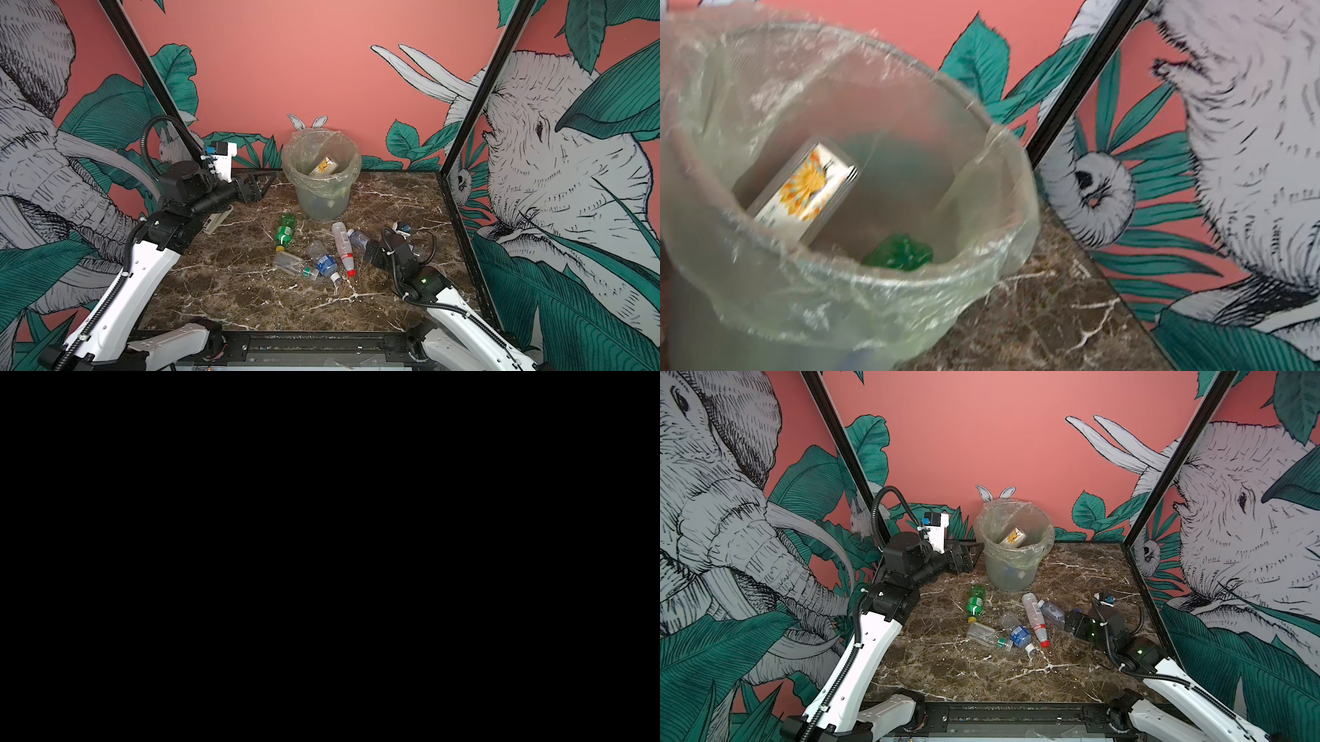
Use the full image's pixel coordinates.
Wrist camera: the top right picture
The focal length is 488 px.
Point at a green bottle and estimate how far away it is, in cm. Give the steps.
Location: (899, 253)
Edges: (876, 248), (933, 257)
Apparent span = √((933 − 876)² + (257 − 248)²) = 58 px
True span ≈ 5.4 cm
Distance = focal length × true span / apparent span = 488 × 5.4 / 58 = 45.4 cm
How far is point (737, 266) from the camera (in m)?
0.259
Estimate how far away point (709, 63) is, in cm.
33.5
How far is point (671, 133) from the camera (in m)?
0.279
